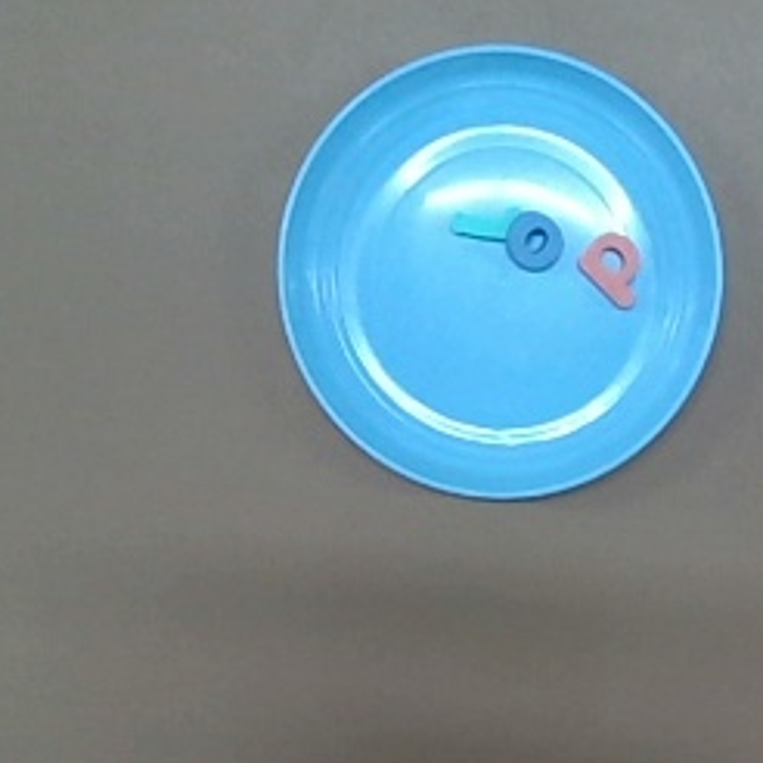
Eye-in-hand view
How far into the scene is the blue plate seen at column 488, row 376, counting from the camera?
Its depth is about 22.1 inches.
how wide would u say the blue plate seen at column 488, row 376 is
About 7.8 inches, judging by the image.
